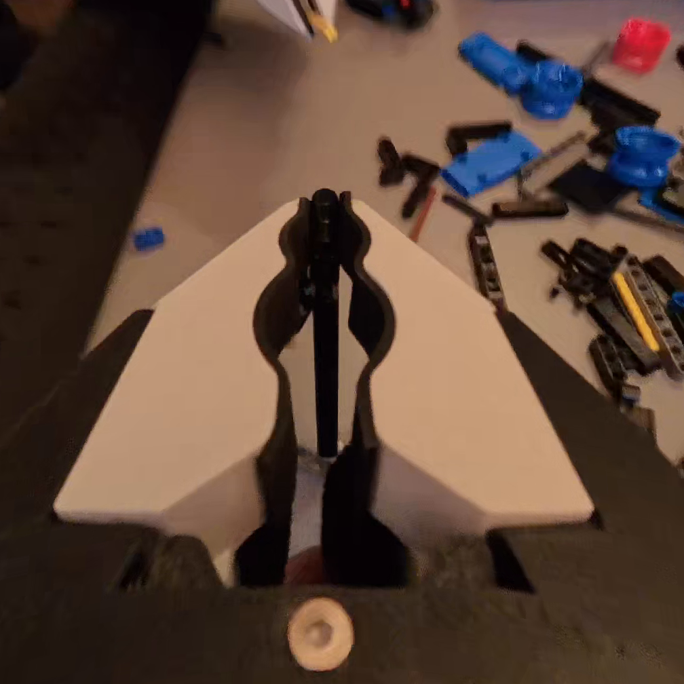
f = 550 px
Operator: Looking at this photo, would you say the point at (455,103) is nearer to the camera than the point at (224,615)? Yes or no?
Robot: No.
Operator: Looking at this photo, would you say the point at (446,340) is nearer to the camera than the point at (360,45)? Yes or no?
Robot: Yes.
Operator: Looking at this photo, would you say the point at (26,480) is nearer to the camera than the point at (288,302)? Yes or no?
Robot: Yes.
Operator: Estimate depth: the point at (292,345).
Robot: 24.6 cm.
